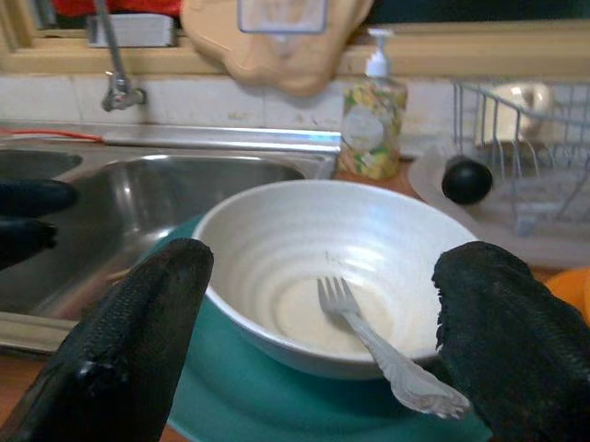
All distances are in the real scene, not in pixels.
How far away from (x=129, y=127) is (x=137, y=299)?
711 millimetres

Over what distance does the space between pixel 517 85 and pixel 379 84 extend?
0.170 meters

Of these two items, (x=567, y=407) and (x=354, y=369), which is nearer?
(x=567, y=407)

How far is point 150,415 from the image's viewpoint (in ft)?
0.215

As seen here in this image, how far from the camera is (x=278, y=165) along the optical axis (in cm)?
55.5

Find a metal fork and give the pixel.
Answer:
[370,335]

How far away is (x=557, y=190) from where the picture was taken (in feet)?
1.315

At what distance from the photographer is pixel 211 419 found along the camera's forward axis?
166mm

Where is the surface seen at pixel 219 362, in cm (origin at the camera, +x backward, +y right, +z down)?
(-20.7, -4.2, 8.3)

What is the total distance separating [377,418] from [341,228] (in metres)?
0.133

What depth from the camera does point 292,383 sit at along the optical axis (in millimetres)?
197

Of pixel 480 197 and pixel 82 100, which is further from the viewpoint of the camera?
pixel 82 100

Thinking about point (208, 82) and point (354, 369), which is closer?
point (354, 369)

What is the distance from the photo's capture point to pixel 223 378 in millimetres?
197

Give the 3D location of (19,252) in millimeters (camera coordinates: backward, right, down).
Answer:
(-184, -137, 19)

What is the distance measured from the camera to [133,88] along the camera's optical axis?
64.4 centimetres

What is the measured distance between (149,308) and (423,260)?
20.1 centimetres

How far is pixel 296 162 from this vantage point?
0.555 metres
